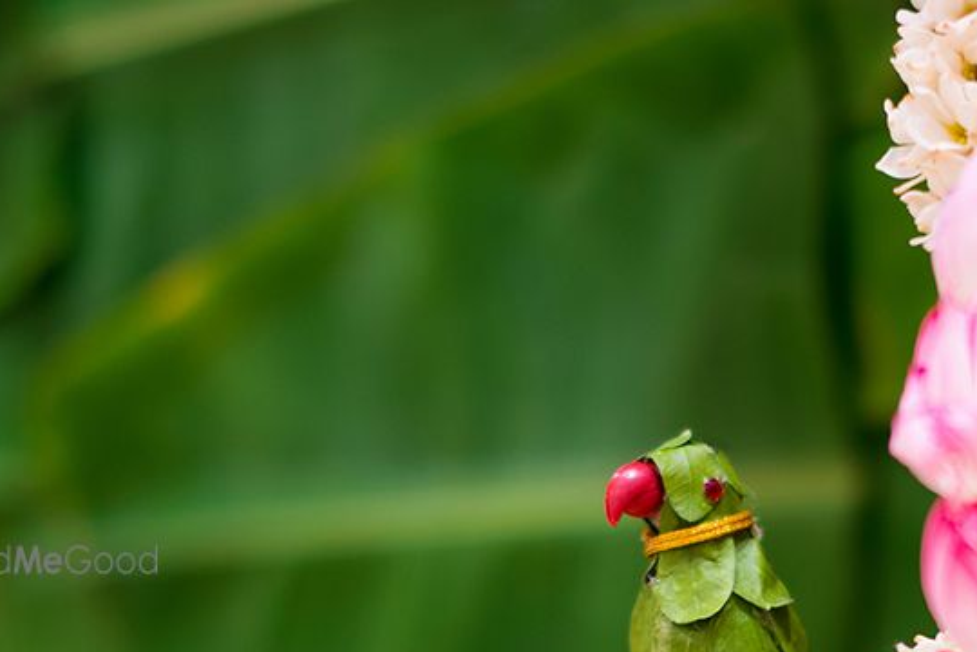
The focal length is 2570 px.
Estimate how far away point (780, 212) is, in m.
0.99
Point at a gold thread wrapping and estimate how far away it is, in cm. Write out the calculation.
Location: (695, 533)
Edge pixels: (641, 547), (751, 518)
Size in the image = √((751 − 641)² + (547 − 518)²) = 114 px
Real size ≈ 3.2 cm
Distance = focal length × real size / size in the image = 2570 × 3.2 / 114 = 72.1 cm
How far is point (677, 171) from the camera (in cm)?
102.7
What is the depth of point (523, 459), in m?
1.07
